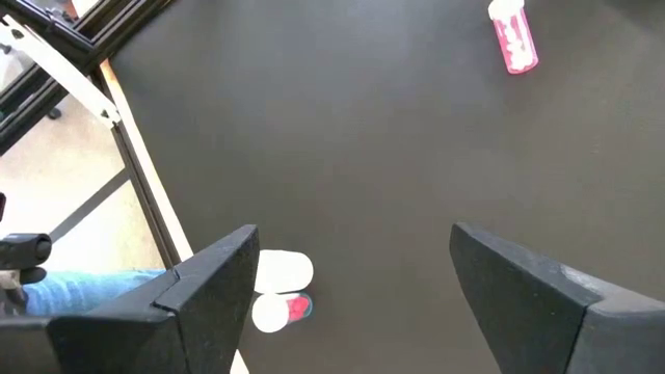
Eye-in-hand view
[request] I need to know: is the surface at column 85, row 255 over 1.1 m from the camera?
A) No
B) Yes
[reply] B
